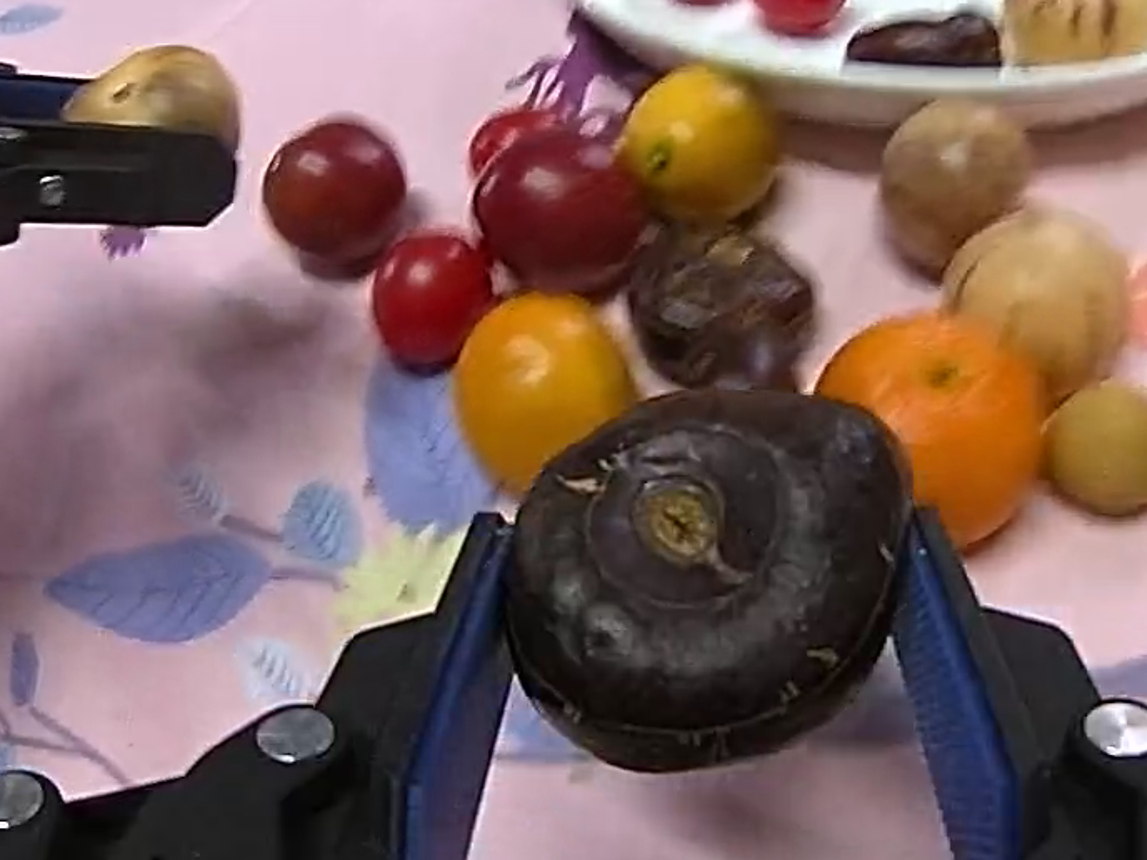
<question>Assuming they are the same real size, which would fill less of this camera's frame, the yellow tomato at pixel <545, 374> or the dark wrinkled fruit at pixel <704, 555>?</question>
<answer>The yellow tomato.</answer>
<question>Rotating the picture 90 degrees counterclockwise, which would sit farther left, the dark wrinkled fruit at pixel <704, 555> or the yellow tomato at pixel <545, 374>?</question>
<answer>The yellow tomato.</answer>
